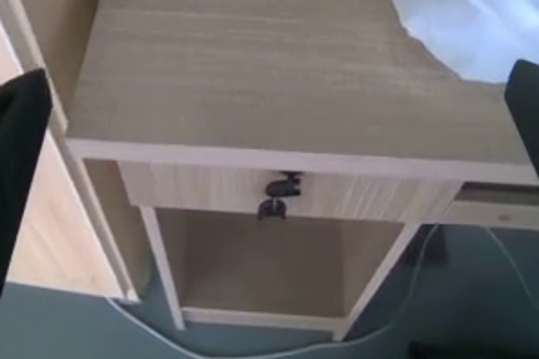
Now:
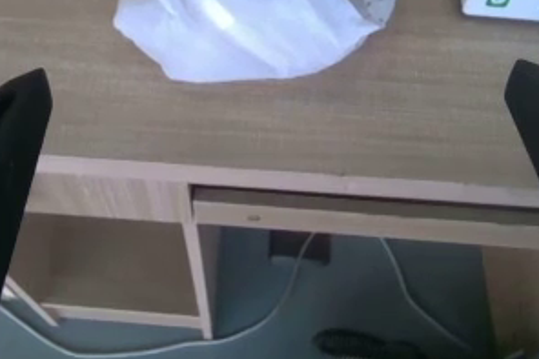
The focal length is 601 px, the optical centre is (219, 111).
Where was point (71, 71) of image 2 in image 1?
[357, 72]
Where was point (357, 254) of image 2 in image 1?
[476, 255]
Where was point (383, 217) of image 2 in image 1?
out of view
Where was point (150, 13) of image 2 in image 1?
[455, 14]
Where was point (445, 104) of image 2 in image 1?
out of view
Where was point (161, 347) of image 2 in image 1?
[291, 350]
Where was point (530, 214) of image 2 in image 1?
out of view
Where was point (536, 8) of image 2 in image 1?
out of view
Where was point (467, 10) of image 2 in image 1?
out of view
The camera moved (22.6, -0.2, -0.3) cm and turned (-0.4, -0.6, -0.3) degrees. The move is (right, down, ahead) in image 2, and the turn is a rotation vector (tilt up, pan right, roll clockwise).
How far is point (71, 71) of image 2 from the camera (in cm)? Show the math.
Same point in image 1: (357, 72)
Lens distortion: small
Without the rotation = (357, 72) rotated by (0.4, 0.6, 0.3) degrees = (364, 68)
Parallax in x = 364 − 71 = 293 px
Pixels from centre = 364 − 219 = 145 px
Depth = (focal length × move right − pixels from centre × move ahead) / parallax = (601 × 22.6 − 145 × (-0.3)) / 293 = (13582.6 − (-43.5)) / 293 = 13626.1 / 293 = 46.5 cm
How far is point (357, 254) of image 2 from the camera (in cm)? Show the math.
Same point in image 1: (476, 255)
Lens distortion: small
Without the rotation = (476, 255) rotated by (0.4, 0.6, 0.3) degrees = (482, 253)
Parallax in x = 482 − 357 = 125 px
Pixels from centre = 482 − 219 = 263 px
Depth = (focal length × move right − pixels from centre × move ahead) / parallax = (601 × 22.6 − 263 × (-0.3)) / 125 = (13582.6 − (-78.9)) / 125 = 13661.5 / 125 = 109.3 cm
